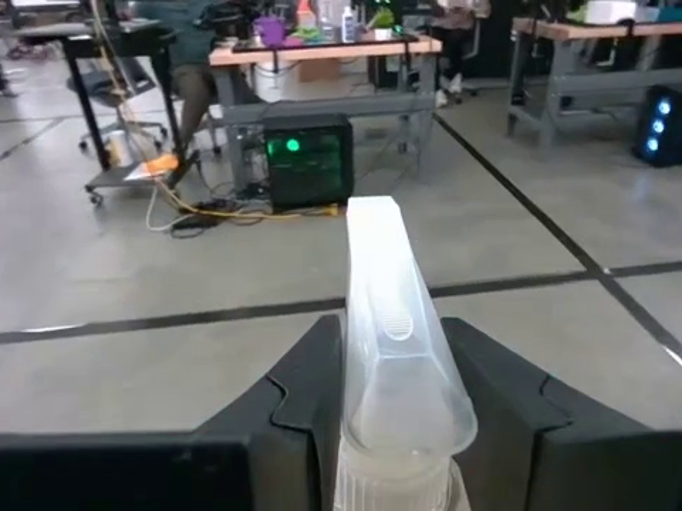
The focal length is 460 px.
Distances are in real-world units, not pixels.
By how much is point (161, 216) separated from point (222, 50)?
1.065m

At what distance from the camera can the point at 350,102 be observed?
290.7 centimetres

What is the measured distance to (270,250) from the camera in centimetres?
250.5

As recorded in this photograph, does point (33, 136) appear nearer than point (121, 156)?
No

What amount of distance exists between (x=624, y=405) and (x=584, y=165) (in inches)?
86.59

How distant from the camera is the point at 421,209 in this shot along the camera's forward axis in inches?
108.92

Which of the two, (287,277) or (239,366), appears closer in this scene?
(239,366)

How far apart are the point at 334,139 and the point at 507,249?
1.181 meters

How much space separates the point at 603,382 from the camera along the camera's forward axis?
1.545 metres

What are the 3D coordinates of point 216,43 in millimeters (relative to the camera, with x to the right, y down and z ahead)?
(-779, -1333, 2912)

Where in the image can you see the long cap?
(378, 270)

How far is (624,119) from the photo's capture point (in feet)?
12.182

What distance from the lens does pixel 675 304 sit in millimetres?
1850

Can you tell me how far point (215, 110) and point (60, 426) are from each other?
2449mm

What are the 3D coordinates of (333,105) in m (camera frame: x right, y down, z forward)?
(-0.047, -0.939, 2.897)

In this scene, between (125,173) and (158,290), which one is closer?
(158,290)

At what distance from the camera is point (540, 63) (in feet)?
10.881

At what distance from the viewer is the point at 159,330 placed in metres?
1.965
